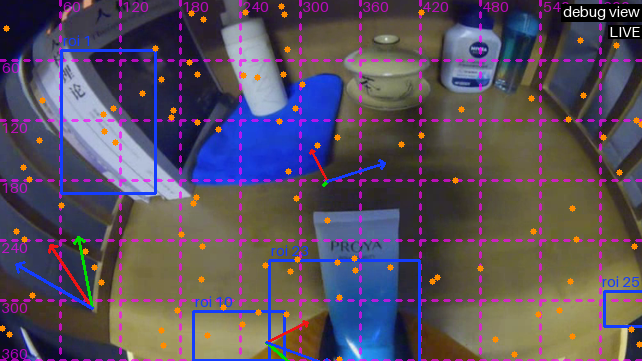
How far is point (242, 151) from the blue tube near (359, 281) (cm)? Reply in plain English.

About 16.9 centimetres, straight-line.

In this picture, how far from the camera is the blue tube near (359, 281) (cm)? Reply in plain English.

10.9 centimetres.

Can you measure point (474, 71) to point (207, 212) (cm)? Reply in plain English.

31.2 centimetres

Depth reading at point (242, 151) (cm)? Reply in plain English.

22.8 centimetres from the camera.

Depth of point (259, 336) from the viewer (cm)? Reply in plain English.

It's about 14.1 centimetres away.

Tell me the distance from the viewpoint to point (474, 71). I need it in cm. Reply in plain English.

22.8 centimetres.

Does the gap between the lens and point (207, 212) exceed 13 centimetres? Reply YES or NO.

YES

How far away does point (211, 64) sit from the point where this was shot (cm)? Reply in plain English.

The depth is 26.7 centimetres.

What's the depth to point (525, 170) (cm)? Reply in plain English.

About 17.9 centimetres.

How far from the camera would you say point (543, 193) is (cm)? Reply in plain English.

Point (543, 193) sits about 16.1 centimetres away.

